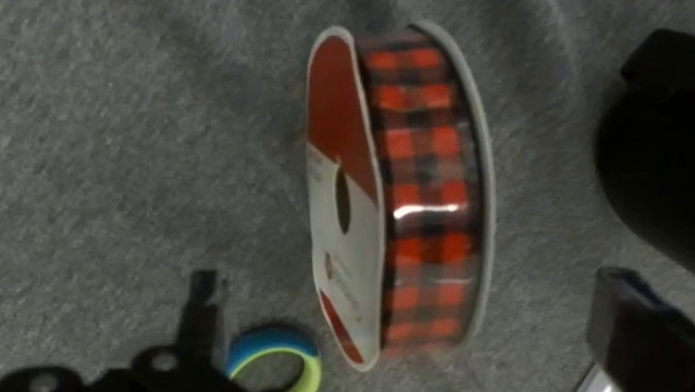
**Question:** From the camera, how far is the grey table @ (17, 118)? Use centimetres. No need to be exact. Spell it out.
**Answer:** Twenty-one centimetres

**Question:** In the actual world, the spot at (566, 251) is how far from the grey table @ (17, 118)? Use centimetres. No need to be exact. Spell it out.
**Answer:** Twenty-one centimetres

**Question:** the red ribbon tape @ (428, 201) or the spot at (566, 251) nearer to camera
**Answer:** The red ribbon tape @ (428, 201)

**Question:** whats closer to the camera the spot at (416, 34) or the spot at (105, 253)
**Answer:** The spot at (416, 34)

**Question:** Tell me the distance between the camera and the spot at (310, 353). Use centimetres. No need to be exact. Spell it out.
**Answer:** Twenty-five centimetres

